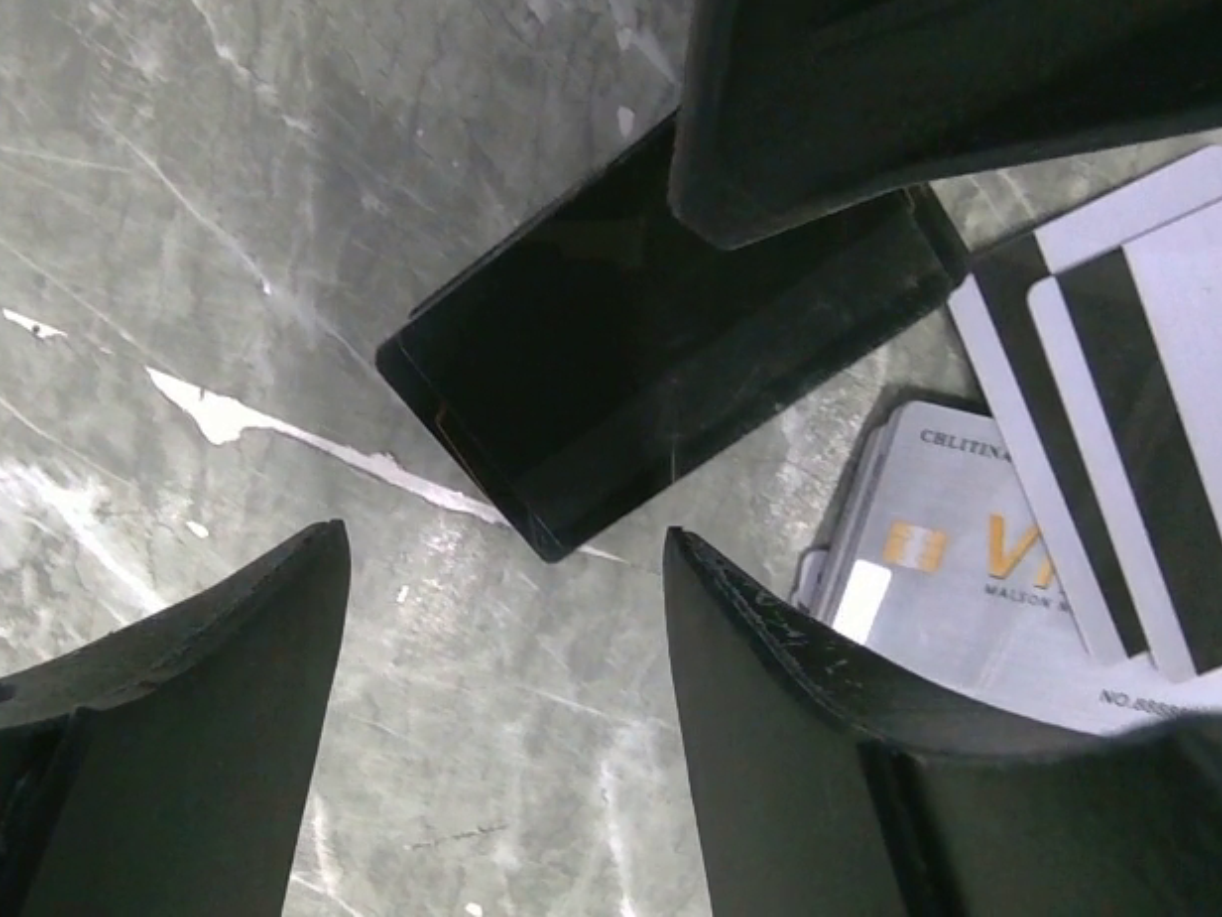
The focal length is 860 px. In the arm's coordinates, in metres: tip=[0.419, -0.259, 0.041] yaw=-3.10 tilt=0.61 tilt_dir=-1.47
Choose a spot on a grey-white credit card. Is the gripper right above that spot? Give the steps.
Grey-white credit card: at (1205, 332)
Where the gripper would land: (511, 512)
Error right in the image ≈ 0.127 m
Error up in the image ≈ 0.037 m
Image right, in the arm's axes = (cos(yaw), sin(yaw)) = (cos(-3.10), sin(-3.10)) = (-0.999, -0.042)
Image up, in the arm's axes = (-sin(yaw), cos(yaw)) = (0.042, -0.999)
Move = error right * image right + error up * image up = 0.127 * (-0.999, -0.042) + 0.037 * (0.042, -0.999) = (-0.125, -0.042) m
Goal = tip + move = (0.419, -0.259) + (-0.125, -0.042) = (0.294, -0.301) m
Length of the move = sqrt((-0.125)^2 + (-0.042)^2) = 0.132 m
Lined up (within 0.02 m)? 0.132 >= 0.02, so no
